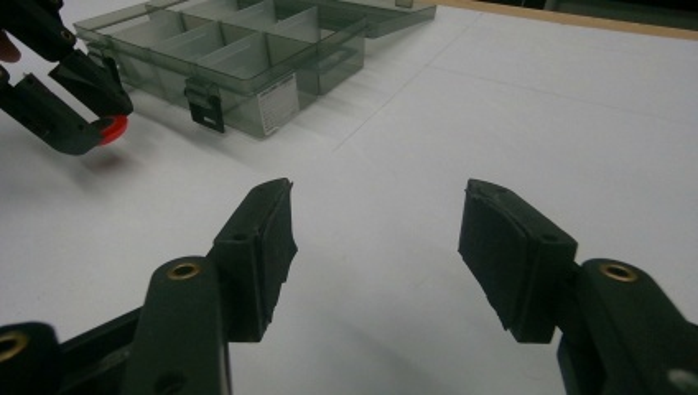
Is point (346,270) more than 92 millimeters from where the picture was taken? yes
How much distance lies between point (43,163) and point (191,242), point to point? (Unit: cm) 12.9 centimeters
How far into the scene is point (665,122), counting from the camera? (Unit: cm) 23.5 centimeters
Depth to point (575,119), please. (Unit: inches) 9.5 inches
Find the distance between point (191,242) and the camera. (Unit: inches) 6.8 inches
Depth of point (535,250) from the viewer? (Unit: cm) 7.2 centimeters
